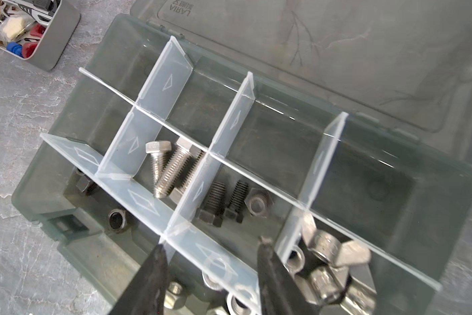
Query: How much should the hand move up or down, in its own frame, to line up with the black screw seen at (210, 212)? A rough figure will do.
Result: 5 cm down
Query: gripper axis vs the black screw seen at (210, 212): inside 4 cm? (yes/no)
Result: No
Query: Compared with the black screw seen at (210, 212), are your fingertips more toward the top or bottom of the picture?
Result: Bottom
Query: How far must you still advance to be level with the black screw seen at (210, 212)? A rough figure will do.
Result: Approx. 8 cm
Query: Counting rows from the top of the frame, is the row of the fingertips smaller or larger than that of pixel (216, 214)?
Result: Larger
